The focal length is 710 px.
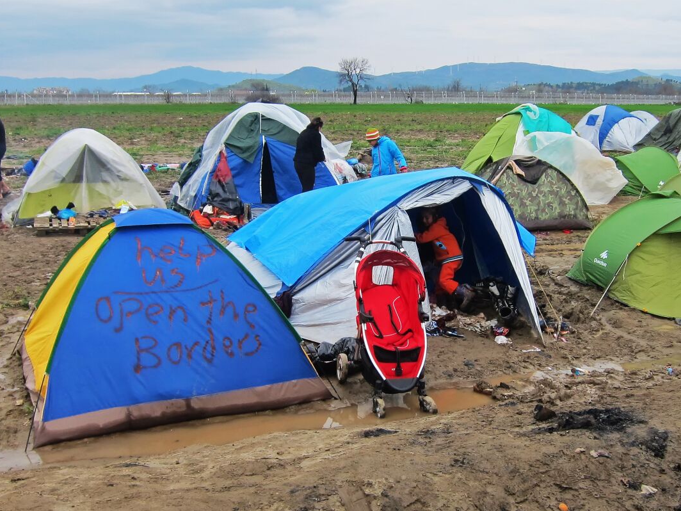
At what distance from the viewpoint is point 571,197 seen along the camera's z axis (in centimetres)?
1289

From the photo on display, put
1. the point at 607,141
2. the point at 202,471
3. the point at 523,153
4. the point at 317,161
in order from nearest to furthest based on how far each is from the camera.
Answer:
the point at 202,471 < the point at 317,161 < the point at 523,153 < the point at 607,141

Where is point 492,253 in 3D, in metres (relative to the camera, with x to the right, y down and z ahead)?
(1.94, -0.03, 8.99)

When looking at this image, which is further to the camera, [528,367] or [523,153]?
[523,153]

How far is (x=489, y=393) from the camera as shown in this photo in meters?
6.55

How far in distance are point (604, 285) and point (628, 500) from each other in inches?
195

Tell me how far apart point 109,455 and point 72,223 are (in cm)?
765

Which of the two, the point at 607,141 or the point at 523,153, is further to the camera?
the point at 607,141

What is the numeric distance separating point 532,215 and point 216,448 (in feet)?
28.8

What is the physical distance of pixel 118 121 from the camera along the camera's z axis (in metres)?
40.8

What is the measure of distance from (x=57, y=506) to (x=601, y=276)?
6960mm

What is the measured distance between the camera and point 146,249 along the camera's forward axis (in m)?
6.28

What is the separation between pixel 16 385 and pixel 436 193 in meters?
4.57

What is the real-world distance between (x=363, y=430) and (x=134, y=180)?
351 inches

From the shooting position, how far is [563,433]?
5.11 meters

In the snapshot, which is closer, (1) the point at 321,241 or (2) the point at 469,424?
(2) the point at 469,424

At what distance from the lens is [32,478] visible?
16.2ft

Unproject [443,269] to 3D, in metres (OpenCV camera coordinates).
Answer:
(1.24, 0.16, 8.50)

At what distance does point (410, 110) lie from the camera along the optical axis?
5688cm

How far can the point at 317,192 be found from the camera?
29.5 feet

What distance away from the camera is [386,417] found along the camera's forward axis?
615 centimetres

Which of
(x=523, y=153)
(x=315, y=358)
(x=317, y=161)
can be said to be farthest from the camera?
(x=523, y=153)

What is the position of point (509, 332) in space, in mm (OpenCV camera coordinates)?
(1922, 866, 8034)
